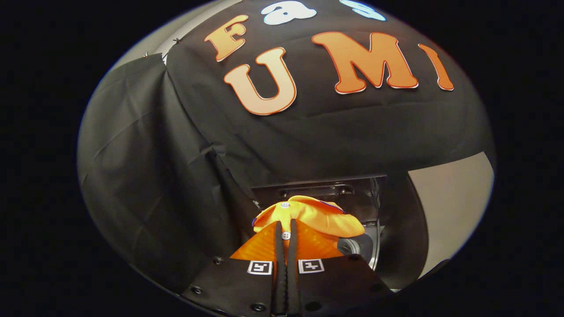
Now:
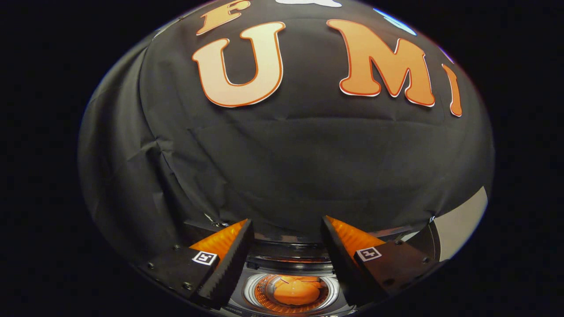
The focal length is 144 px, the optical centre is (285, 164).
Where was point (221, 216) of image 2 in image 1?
[267, 200]
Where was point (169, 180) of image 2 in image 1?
[225, 174]
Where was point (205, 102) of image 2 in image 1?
[245, 113]
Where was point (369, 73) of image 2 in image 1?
[353, 74]
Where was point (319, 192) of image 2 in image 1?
[342, 169]
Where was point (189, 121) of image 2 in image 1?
[235, 128]
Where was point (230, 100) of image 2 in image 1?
[265, 110]
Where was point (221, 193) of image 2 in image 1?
[268, 181]
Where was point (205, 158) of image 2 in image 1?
[252, 154]
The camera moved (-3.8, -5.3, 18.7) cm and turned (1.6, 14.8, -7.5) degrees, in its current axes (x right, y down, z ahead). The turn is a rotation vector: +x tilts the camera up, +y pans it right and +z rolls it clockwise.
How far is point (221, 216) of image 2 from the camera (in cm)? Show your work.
Same point in image 1: (267, 200)
Lens distortion: too large to triangulate
Depth by eye ≈ 72.7 cm
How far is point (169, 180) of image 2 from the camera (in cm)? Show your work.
Same point in image 1: (225, 174)
Lens distortion: too large to triangulate
Depth by eye ≈ 48.6 cm
